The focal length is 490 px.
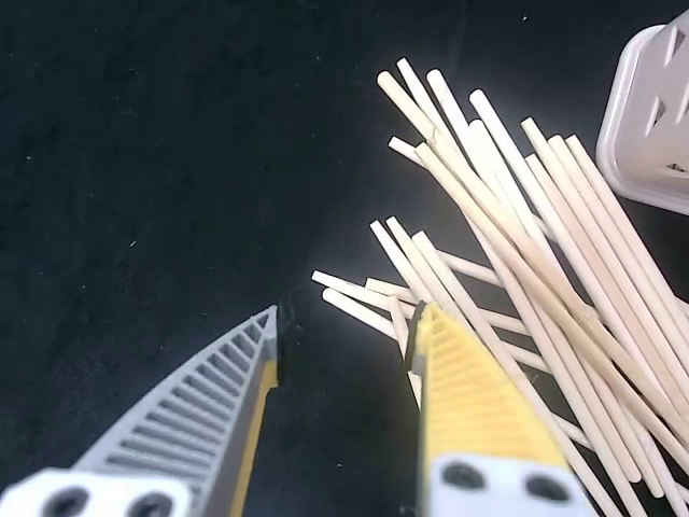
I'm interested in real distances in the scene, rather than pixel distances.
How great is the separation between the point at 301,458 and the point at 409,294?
0.079 metres

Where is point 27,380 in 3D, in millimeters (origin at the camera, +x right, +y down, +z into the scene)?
(-121, 51, 196)

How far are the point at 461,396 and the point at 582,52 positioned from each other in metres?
0.169

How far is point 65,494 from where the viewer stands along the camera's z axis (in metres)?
0.071

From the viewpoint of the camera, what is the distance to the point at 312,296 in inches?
7.83

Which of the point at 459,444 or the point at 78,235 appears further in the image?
the point at 78,235

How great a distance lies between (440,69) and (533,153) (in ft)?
0.168

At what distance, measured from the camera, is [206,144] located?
0.649ft

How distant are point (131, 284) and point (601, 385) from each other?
0.191 m

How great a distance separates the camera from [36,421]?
19.6 centimetres

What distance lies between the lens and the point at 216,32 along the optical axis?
19.8 cm

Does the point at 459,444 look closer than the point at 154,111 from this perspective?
Yes

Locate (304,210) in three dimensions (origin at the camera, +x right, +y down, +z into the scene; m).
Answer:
(-0.011, -0.017, 0.199)

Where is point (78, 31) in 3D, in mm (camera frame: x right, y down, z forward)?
(-101, -88, 196)

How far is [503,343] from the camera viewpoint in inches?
7.87

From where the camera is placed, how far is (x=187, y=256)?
198 mm

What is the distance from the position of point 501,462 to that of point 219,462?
47mm

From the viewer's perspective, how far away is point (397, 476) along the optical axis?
20.0cm

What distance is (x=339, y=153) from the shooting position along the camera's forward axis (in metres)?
0.200

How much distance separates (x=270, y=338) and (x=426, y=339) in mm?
40

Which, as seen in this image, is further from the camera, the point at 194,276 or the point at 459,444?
the point at 194,276
